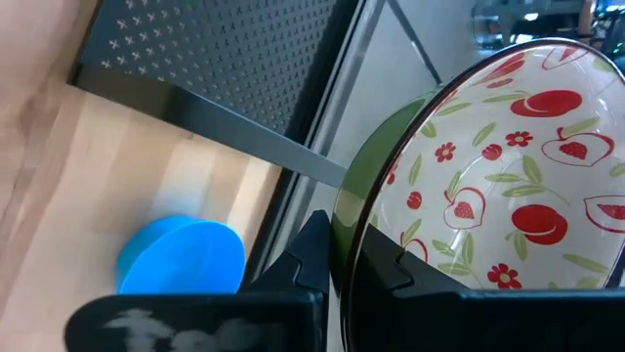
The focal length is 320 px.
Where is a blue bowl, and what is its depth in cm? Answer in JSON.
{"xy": [181, 258], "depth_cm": 31.2}
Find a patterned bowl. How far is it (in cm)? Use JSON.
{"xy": [484, 179], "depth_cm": 13.5}
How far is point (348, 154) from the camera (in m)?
2.004
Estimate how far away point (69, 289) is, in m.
0.252
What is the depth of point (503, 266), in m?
0.139
